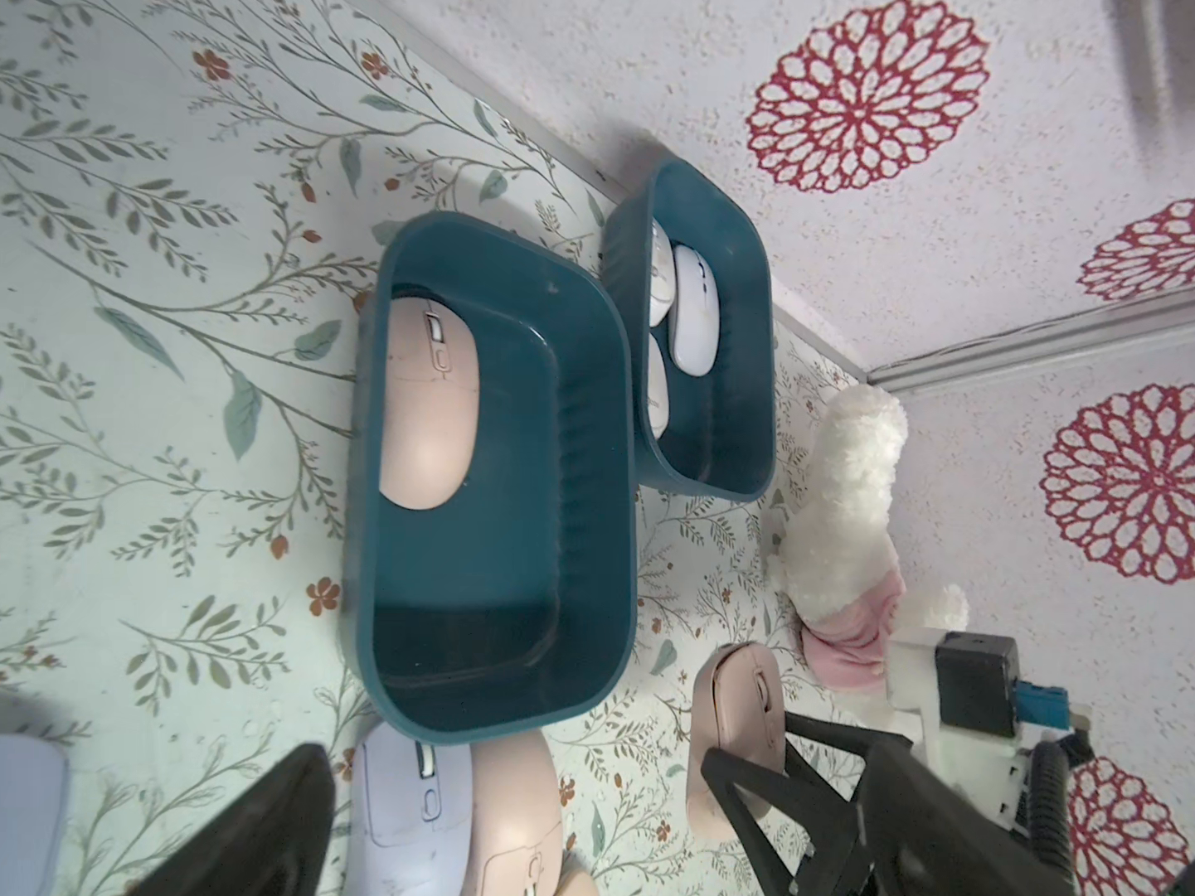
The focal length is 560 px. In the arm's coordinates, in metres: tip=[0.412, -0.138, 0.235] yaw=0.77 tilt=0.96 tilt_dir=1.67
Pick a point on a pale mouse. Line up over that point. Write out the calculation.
Pale mouse: pixel (431, 351)
Where the gripper would land: (278, 658)
Offset right in the picture ~ 0.047 m
Offset up in the picture ~ 0.146 m
Picture right, in the arm's axes = (cos(yaw), sin(yaw)) = (cos(0.77), sin(0.77)) = (0.718, 0.696)
Picture up, in the arm's axes = (-sin(yaw), cos(yaw)) = (-0.696, 0.718)
Move = offset right * picture right + offset up * picture up = 0.047 * (0.718, 0.696) + 0.146 * (-0.696, 0.718) = (-0.068, 0.138) m
Target = tip + move = (0.412, -0.138) + (-0.068, 0.138) = (0.344, 0.000) m
Distance to move = sqrt((-0.068)**2 + 0.138**2) = 0.154 m
Lined up to begin with (within 0.02 m)? 0.154 >= 0.02, so no
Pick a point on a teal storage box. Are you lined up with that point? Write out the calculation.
Teal storage box: pixel (487, 614)
Where the gripper would land: (278, 658)
Offset right in the picture ~ 0.111 m
Offset up in the picture ~ 0.017 m
Picture right, in the arm's axes = (cos(yaw), sin(yaw)) = (cos(0.77), sin(0.77)) = (0.718, 0.696)
Picture up, in the arm's axes = (-sin(yaw), cos(yaw)) = (-0.696, 0.718)
Move = offset right * picture right + offset up * picture up = 0.111 * (0.718, 0.696) + 0.017 * (-0.696, 0.718) = (0.068, 0.089) m
Target = tip + move = (0.412, -0.138) + (0.068, 0.089) = (0.480, -0.049) m
Distance to move = sqrt(0.068**2 + 0.089**2) = 0.112 m
Lined up (within 0.02 m)? 0.112 >= 0.02, so no
